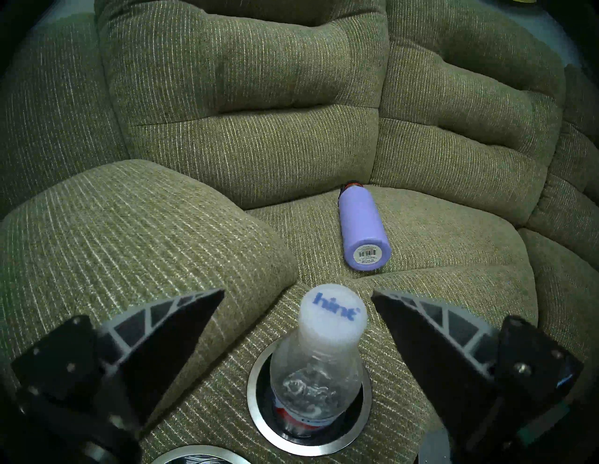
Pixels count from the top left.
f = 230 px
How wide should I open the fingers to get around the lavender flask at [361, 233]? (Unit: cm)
Approximately 7.1 cm.
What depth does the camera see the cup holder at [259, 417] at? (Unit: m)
The depth is 0.164 m.
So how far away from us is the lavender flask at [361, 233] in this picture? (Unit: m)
I'd say 0.350 m.
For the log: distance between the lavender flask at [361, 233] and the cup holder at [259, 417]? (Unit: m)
I get 0.270 m.
